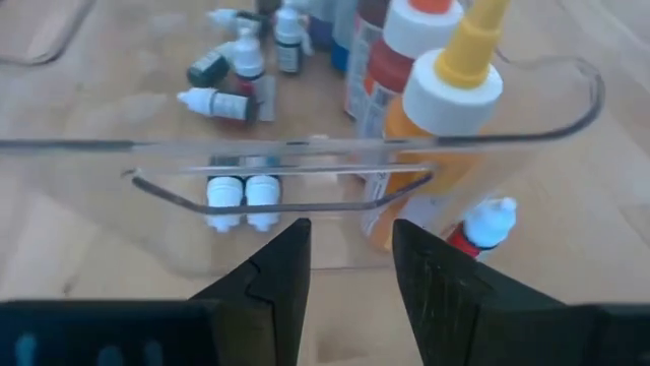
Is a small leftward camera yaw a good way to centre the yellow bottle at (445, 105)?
no
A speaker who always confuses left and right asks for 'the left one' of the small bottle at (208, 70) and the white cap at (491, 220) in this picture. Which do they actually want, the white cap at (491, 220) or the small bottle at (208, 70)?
the white cap
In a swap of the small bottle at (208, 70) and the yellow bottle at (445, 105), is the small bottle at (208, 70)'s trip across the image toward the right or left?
right
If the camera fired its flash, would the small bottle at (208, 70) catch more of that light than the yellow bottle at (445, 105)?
no
